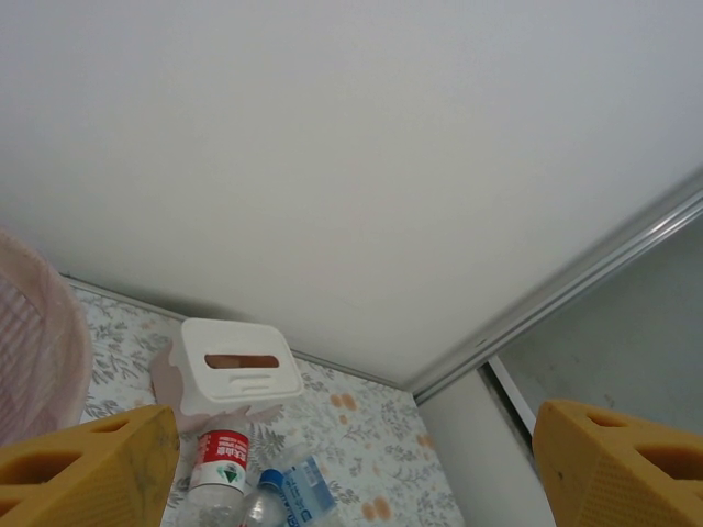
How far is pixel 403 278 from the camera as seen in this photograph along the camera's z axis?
0.84 m

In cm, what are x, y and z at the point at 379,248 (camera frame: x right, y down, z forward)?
(5.8, -2.7, 76.5)

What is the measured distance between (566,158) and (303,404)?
0.63 metres

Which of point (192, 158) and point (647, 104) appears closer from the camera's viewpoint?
point (192, 158)

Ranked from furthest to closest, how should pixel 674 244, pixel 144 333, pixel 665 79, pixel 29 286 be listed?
1. pixel 674 244
2. pixel 665 79
3. pixel 144 333
4. pixel 29 286

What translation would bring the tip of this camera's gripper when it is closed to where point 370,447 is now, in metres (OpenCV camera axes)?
(0.044, 0.314, 0.724)

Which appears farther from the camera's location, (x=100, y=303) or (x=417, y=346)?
(x=417, y=346)

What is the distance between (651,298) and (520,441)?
42.4 centimetres

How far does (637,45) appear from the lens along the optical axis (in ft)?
2.07

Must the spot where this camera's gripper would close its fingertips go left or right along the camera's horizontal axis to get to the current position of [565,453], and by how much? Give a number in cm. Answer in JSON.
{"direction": "right", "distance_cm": 4.0}

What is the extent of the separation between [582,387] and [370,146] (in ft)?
2.34

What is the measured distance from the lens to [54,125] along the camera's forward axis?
481 mm

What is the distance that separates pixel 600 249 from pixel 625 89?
0.39 m

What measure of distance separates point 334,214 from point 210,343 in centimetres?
26.7

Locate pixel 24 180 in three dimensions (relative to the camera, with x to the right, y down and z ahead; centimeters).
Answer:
(-38.5, -10.0, 51.2)

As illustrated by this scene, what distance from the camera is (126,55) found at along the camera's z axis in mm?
455

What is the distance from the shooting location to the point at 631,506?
0.06 meters

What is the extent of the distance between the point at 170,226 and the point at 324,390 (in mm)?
423

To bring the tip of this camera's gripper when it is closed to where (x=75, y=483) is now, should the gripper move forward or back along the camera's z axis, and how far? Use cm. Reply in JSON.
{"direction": "back", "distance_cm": 3.1}

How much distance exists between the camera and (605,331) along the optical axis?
93.3 centimetres

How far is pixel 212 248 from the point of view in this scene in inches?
25.86

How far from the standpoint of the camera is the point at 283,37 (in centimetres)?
48.6

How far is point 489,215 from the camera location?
79.1 cm

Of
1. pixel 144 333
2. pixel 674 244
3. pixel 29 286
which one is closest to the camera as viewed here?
pixel 29 286

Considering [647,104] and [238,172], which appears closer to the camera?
[238,172]

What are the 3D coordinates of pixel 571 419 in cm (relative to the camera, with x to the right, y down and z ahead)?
(4.1, 2.9, 7.9)

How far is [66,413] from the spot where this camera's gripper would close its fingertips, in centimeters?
14.7
